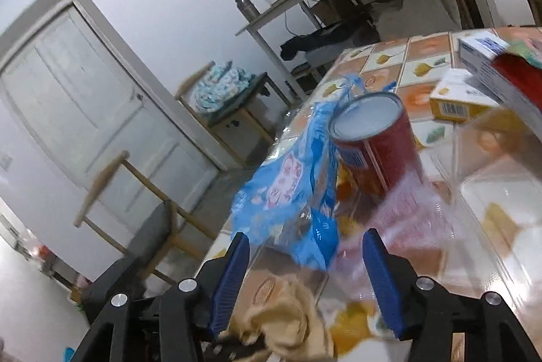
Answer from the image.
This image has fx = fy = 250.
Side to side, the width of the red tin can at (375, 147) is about 6 cm.
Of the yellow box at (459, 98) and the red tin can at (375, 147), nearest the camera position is the red tin can.
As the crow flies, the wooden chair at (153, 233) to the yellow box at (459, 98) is 97 cm.
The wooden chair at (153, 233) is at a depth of 78 cm.
